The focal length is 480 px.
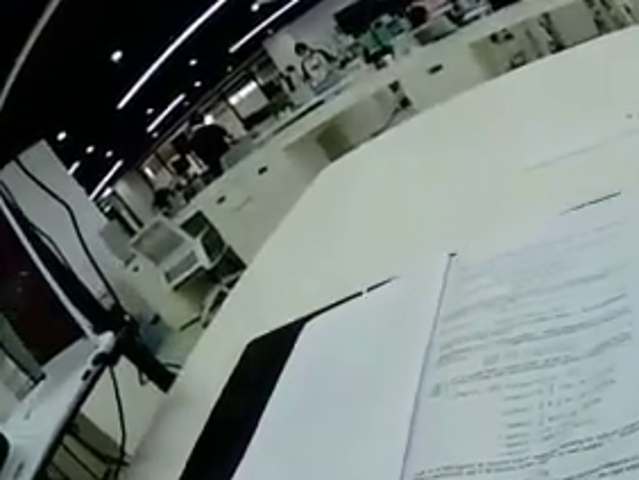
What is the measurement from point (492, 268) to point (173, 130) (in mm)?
6242

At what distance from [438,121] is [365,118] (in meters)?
3.005

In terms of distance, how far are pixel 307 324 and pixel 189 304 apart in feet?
10.482

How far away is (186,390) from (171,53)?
5763mm

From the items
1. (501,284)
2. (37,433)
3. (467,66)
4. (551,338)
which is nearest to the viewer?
(551,338)

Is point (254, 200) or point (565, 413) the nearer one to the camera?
point (565, 413)

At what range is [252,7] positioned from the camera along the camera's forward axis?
5.934m

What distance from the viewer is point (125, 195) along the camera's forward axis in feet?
19.568

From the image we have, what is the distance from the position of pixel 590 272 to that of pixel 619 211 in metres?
0.074

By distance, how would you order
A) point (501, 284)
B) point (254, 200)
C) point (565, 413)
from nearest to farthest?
point (565, 413), point (501, 284), point (254, 200)

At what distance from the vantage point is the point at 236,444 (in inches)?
16.07

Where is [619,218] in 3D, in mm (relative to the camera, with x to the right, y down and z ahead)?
(215, -26, 302)

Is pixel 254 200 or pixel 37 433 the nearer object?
pixel 37 433

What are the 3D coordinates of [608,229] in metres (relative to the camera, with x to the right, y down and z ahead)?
(0.203, -0.016, 0.299)

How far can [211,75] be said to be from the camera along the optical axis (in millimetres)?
6111

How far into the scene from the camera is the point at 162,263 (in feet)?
11.275

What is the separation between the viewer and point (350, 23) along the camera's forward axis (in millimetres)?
5481

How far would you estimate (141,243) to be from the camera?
3.435 m

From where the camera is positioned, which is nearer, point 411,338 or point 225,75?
point 411,338

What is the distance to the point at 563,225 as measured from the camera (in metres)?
0.340

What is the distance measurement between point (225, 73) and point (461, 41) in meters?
4.447

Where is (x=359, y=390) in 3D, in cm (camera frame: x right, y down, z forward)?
(2.8, 11.1, 34.0)

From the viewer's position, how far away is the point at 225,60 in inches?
239.58
